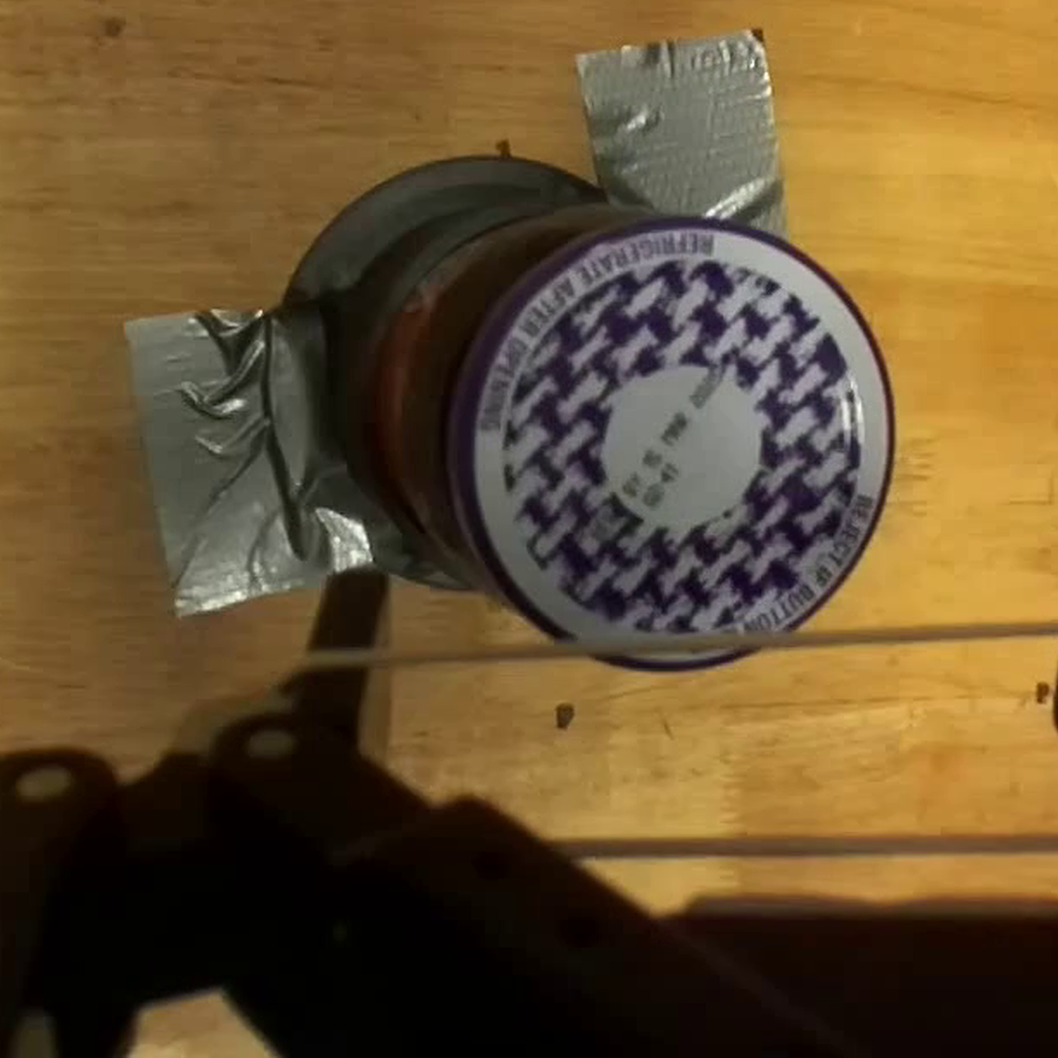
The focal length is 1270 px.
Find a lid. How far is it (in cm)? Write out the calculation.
Location: (672, 396)
Edge pixels: (451, 432), (891, 419)
Size in pixels = sqrt((891 - 451)^2 + (432 - 419)^2) = 440 px
Real size ≈ 6.4 cm
Distance from the camera = focal length * real size / size in pixels = 1270 * 6.4 / 440 = 18.5 cm
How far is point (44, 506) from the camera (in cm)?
28.9
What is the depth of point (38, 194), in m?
0.278
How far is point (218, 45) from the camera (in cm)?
28.3
